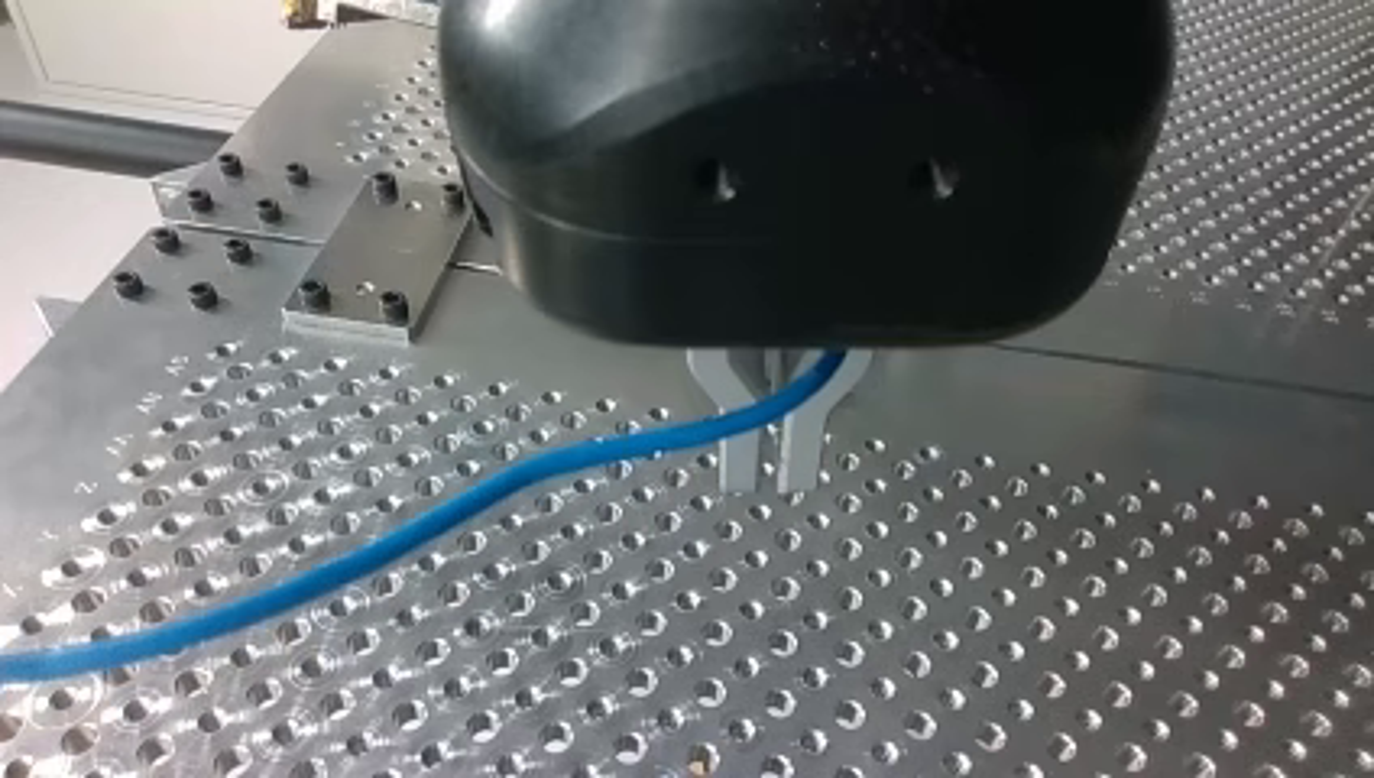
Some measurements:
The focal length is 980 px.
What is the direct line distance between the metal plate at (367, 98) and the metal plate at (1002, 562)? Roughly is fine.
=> 381 mm
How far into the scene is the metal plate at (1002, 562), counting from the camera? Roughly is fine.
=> 326 mm
